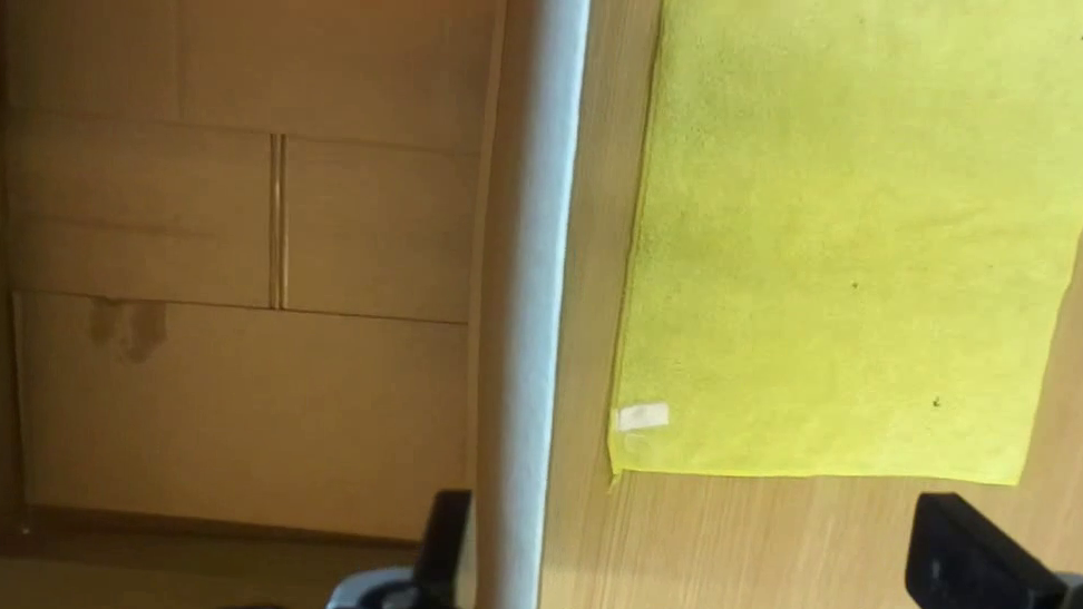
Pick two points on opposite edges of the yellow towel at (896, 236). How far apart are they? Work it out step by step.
Real size ≈ 30.7 cm
Opposite edges: (636, 228), (1076, 242)
Size in pixels = √((1076 − 636)² + (242 − 228)²) = 440 px
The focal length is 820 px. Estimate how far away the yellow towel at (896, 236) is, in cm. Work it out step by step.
Depth = focal length × real size ÷ size in pixels = 820 × 30.7 ÷ 440 = 57.2 cm
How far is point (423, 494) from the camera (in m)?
0.592
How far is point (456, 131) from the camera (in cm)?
53.3
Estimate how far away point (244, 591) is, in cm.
50.3
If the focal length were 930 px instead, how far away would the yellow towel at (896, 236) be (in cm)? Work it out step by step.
Depth = focal length × real size ÷ size in pixels = 930 × 30.7 ÷ 440 = 64.9 cm
